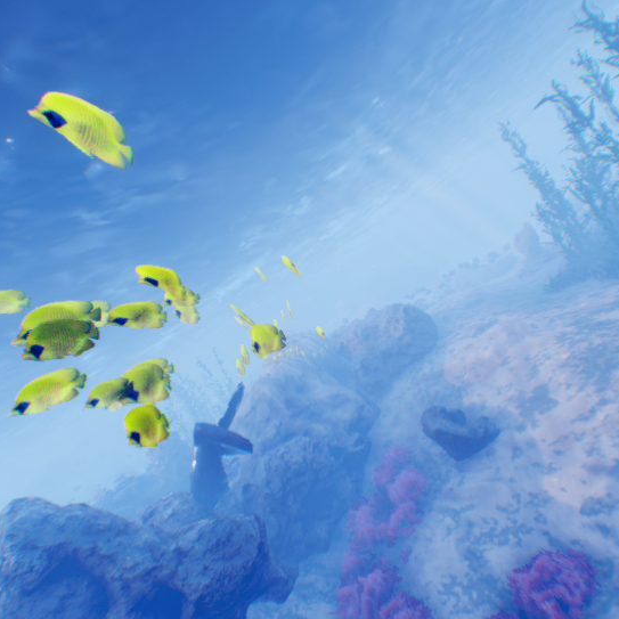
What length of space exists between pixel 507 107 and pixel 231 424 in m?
40.1

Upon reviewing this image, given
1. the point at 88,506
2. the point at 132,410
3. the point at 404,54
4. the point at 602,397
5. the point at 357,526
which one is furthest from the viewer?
the point at 404,54

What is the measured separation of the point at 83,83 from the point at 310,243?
1261 inches

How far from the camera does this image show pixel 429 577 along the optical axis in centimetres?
875

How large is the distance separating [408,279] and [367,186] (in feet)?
73.8

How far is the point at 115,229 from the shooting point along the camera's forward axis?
15.5 meters

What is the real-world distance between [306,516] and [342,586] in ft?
11.5

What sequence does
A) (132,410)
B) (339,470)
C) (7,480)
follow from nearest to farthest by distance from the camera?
1. (132,410)
2. (339,470)
3. (7,480)

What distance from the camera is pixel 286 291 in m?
64.5

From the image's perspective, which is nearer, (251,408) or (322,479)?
(322,479)

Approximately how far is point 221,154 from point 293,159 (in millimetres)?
5311

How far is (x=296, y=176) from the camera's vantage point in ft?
71.5

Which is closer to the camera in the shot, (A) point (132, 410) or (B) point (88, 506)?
(A) point (132, 410)

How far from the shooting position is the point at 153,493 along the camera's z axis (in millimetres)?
21553

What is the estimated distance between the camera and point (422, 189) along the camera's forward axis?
5202 centimetres

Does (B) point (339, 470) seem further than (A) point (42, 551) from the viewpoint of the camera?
Yes

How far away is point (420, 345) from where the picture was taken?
1756cm

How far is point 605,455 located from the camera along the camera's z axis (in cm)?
782

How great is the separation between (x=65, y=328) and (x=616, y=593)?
31.2 feet

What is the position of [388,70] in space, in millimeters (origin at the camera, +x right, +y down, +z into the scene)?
(3570, -10809, 17154)

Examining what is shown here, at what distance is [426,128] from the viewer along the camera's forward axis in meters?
28.2

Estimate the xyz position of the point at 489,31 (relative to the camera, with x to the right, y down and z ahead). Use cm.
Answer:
(936, -1438, 1976)

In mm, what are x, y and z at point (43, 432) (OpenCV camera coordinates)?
(-36630, 17092, 49333)
